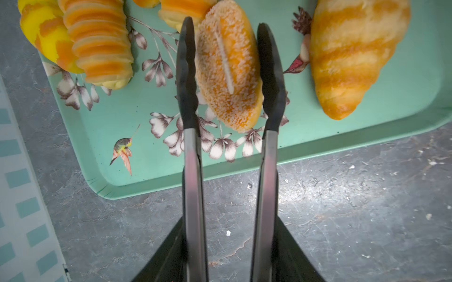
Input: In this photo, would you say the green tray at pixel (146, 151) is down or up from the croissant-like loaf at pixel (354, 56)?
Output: Down
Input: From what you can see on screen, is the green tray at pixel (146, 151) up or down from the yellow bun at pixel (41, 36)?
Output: Down
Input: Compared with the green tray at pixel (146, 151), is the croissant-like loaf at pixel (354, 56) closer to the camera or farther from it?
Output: Closer
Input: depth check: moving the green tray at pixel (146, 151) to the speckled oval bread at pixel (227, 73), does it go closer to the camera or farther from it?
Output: Closer
